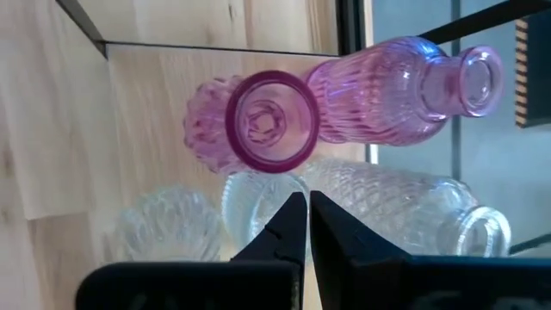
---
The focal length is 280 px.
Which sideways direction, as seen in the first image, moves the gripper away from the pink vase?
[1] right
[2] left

[2]

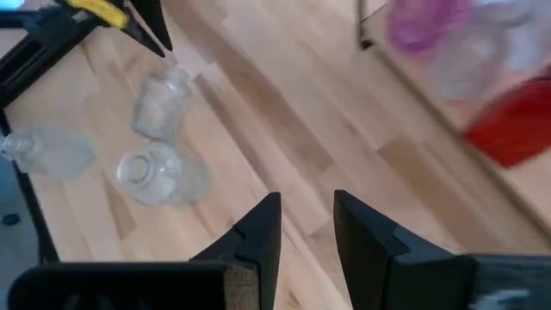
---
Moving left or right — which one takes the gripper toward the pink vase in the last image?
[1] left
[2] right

[2]

